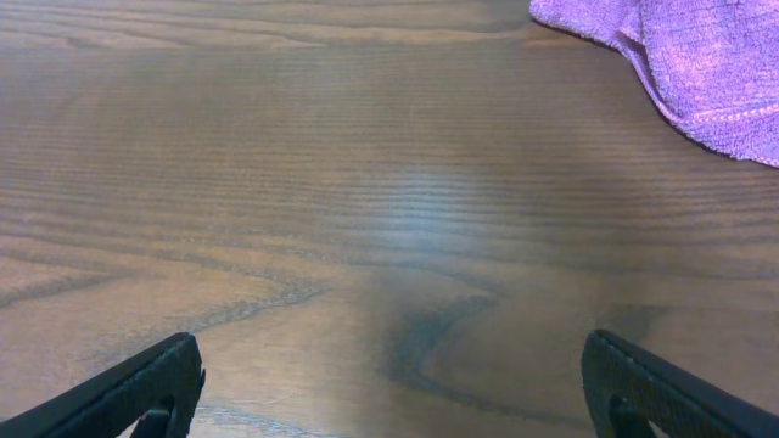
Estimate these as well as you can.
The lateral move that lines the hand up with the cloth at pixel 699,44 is 161 millimetres to the right.
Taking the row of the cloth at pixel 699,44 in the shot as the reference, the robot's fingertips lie below it.
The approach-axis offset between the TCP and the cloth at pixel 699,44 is 150 millimetres.
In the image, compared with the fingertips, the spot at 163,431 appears lower.
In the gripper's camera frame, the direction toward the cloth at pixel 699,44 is up.
